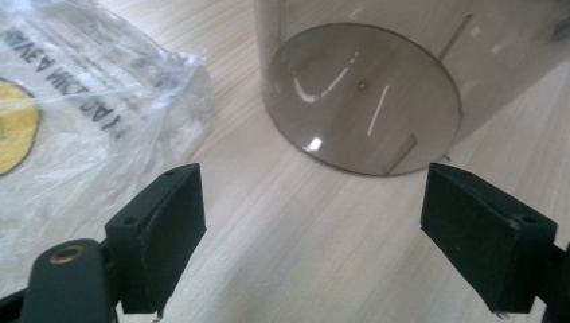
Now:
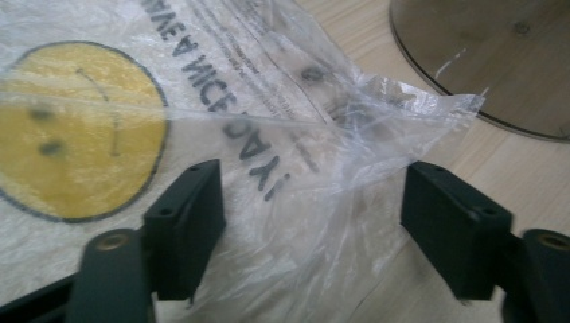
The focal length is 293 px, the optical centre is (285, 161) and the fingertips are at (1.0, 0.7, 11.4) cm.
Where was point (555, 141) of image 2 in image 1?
[382, 177]
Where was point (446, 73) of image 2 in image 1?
[306, 128]
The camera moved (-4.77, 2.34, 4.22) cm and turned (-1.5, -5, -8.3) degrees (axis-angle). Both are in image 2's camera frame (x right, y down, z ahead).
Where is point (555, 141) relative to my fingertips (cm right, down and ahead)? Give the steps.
Same point in image 1: (382, 177)
Lens distortion: small
With the camera's turn undone = (382, 177) rotated by (1.5, 5, 8.3) degrees = (408, 186)
Disparity in x = 408 - 555 = -147 px
Pixels from centre = 408 - 285 = 123 px
Depth = (focal length * move right - pixels from centre * move ahead) / disparity = (293 * (-4.77) - 123 * 4.22) / (-147) = (-1397.61 - 519.06) / (-147) = -1916.67 / (-147) = 13.0 cm
Right of the camera = (x - centre x) * depth / focal length = (555 - 285) * 13.0 / 293 = 12.0 cm
Down from the camera = (y - centre y) * depth / focal length = (141 - 161) * 13.0 / 293 = -0.9 cm
From the fingertips = (right, down, depth) - fingertips = (12.0, -0.9, 13.0) - (1.0, 0.7, 11.4) = (11.0, -1.6, 1.6) cm
Would closing now pinch that exact spot? no
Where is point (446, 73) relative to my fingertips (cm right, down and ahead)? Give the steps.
Same point in image 1: (306, 128)
Lens distortion: small
With the camera's turn undone = (306, 128) rotated by (1.5, 5, 8.3) degrees = (337, 125)
Disparity in x = 337 - 446 = -109 px
Pixels from centre = 337 - 285 = 52 px
Depth = (focal length * move right - pixels from centre * move ahead) / disparity = (293 * (-4.77) - 52 * 4.22) / (-109) = (-1397.61 - 219.44) / (-109) = -1617.05 / (-109) = 14.8 cm
Right of the camera = (x - centre x) * depth / focal length = (446 - 285) * 14.8 / 293 = 8.1 cm
Down from the camera = (y - centre y) * depth / focal length = (73 - 161) * 14.8 / 293 = -4.4 cm
From the fingertips = (right, down, depth) - fingertips = (8.1, -4.4, 14.8) - (1.0, 0.7, 11.4) = (7.1, -5.1, 3.4) cm
Would closing now pinch that exact spot? no
